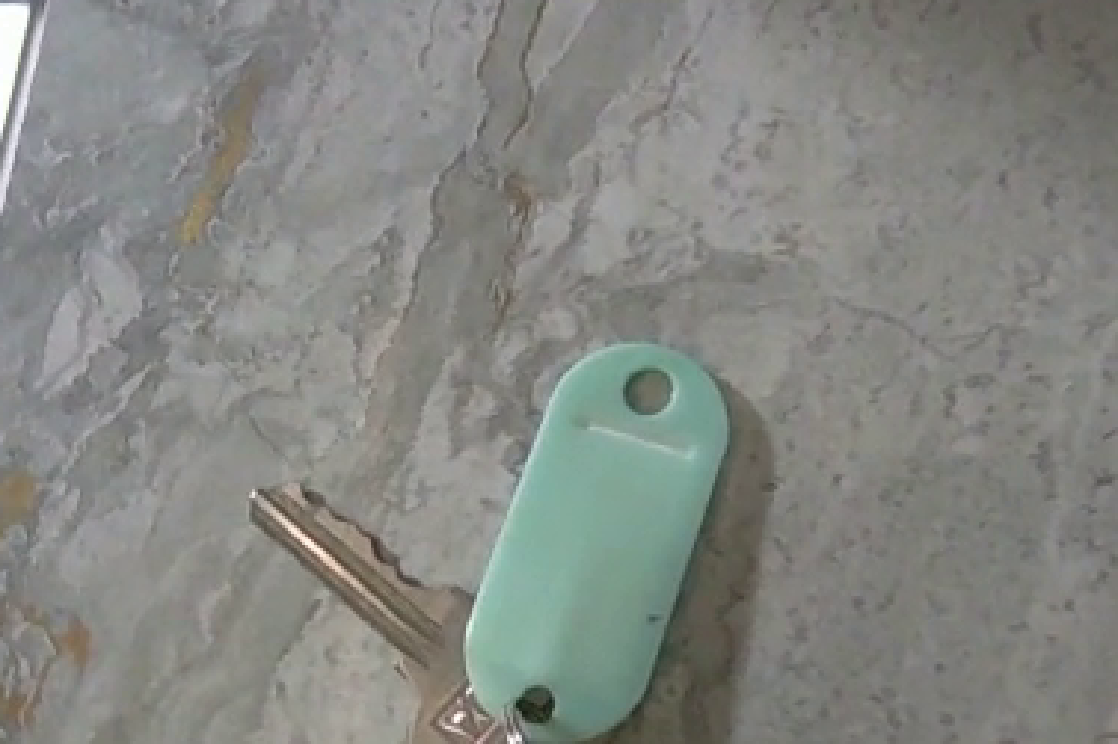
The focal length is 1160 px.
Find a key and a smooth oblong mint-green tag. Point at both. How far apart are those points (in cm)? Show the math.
Key: pixel (455, 742), depth ≈ 13.4 cm
Smooth oblong mint-green tag: pixel (615, 490), depth ≈ 13.7 cm
Gap in the image plane ≈ 3.4 cm
Depth gap = 13.7 − 13.4 = 0.3 cm
Straight-line distance = √(gap in the image plane² + depth gap²) = √(3.4² + 0.3²) = 3.4 cm
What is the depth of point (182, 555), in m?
0.144
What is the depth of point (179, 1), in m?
0.164
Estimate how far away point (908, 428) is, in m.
0.138
